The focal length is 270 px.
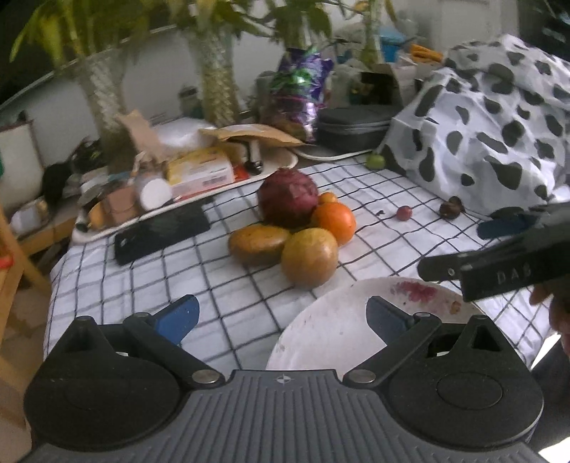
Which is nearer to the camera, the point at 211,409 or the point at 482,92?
the point at 211,409

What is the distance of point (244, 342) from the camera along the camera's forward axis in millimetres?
227

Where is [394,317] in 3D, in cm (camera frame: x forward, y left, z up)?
(10.1, -4.7, -3.4)

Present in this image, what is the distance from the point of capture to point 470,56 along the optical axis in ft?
1.439

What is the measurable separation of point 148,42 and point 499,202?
115.0 centimetres

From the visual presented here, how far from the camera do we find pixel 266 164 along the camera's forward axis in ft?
1.598

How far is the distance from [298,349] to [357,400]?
15.5 centimetres

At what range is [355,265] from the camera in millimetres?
288

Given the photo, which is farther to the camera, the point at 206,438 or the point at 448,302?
the point at 448,302

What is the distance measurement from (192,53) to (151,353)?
1.807 ft

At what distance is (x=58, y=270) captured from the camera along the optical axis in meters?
0.317

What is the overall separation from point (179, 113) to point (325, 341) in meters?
0.969

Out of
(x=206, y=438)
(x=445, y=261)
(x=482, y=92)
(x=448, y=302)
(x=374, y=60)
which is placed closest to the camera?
(x=206, y=438)

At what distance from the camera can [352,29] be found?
88.5 cm

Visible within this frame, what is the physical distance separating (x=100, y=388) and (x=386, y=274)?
278 millimetres

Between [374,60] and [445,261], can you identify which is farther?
[374,60]

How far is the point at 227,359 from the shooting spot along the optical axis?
214 mm

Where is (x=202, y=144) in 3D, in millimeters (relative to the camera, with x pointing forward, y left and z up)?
(476, 156, 180)

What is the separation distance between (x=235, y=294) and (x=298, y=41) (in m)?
0.572

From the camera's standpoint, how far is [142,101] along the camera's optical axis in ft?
2.669

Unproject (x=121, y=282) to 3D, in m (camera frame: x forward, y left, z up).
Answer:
(0.289, 0.205, -0.058)

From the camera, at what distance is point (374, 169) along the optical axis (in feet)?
1.506

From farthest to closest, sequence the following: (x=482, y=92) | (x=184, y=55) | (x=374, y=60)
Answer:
(x=184, y=55)
(x=374, y=60)
(x=482, y=92)
